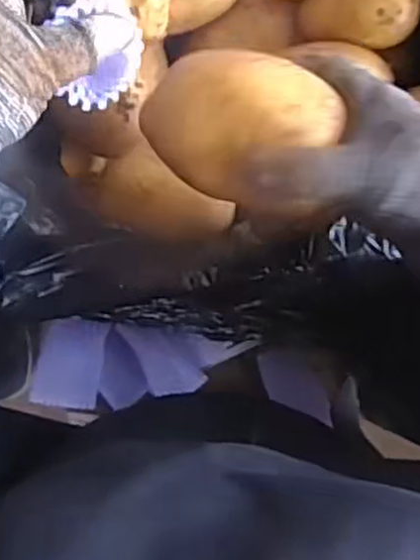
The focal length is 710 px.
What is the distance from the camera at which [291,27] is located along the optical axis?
20.78 inches

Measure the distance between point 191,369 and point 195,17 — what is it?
1.116ft

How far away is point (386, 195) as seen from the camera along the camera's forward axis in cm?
34.2

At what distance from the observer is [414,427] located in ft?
2.10

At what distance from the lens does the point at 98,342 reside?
27.08 inches

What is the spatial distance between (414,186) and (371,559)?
0.588ft

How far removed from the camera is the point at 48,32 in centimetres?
32.5

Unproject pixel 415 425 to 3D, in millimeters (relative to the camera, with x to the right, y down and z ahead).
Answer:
(175, 125, 638)

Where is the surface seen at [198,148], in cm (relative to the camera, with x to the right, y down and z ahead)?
(-0.7, -7.0, 37.6)

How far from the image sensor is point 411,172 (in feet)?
1.13

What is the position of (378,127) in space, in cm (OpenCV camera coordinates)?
(8.3, -7.7, 36.2)

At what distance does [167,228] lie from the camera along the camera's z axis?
0.49 metres

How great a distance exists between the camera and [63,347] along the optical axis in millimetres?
688

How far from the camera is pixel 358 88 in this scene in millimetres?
379

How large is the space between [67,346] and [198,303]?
16.2cm

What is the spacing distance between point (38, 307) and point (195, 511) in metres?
0.23

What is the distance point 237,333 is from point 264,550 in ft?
1.35
